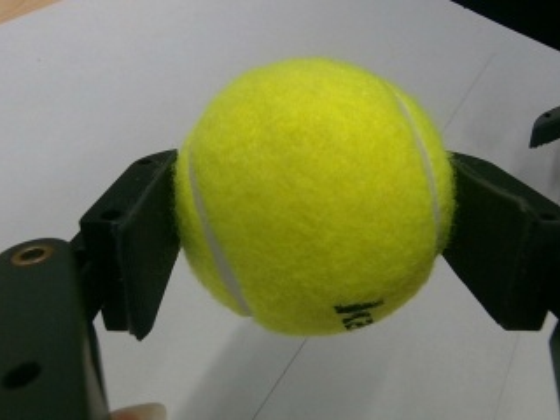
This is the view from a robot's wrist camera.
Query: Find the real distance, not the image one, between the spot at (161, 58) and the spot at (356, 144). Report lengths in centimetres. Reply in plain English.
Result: Straight-line distance, the spot at (161, 58) to the spot at (356, 144): 25.0 cm.
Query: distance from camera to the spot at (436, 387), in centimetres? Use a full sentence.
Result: From the look of it, the spot at (436, 387) is 17.8 cm from the camera.
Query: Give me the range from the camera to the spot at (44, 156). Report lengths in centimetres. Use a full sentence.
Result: The depth at the spot at (44, 156) is 21.7 cm.
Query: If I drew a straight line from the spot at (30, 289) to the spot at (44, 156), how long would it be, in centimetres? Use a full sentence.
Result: A straight line from the spot at (30, 289) to the spot at (44, 156) would be 18.4 cm long.
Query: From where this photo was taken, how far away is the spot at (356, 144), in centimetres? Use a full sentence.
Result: Looking through the camera, the spot at (356, 144) is about 7.7 cm away.
